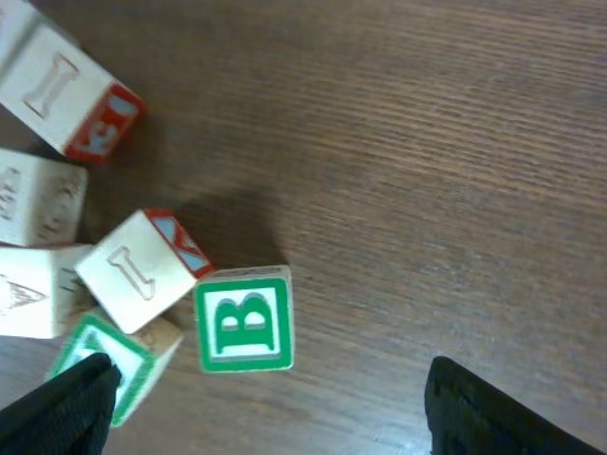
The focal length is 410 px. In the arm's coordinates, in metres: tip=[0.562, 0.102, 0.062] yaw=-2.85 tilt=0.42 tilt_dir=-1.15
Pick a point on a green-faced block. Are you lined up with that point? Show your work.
Green-faced block: pixel (242, 296)
Spot straight below the gripper: (274, 335)
Gap right in the picture ≈ -0.011 m
Gap up in the picture ≈ 0.013 m
Picture right, in the arm's axes = (cos(yaw), sin(yaw)) = (cos(-2.85), sin(-2.85)) = (-0.958, -0.287)
Picture up, in the arm's axes = (-sin(yaw), cos(yaw)) = (0.287, -0.958)
Move = gap right × picture right + gap up × picture up = -0.011 × (-0.958, -0.287) + 0.013 × (0.287, -0.958) = (0.014, -0.009) m
New position = tip + move = (0.562, 0.102) + (0.014, -0.009) = (0.576, 0.093) m
Length of the move = √(0.014² + (-0.009)²) = 0.017 m
Lined up (within 0.02 m)? 0.017 < 0.02, so yes
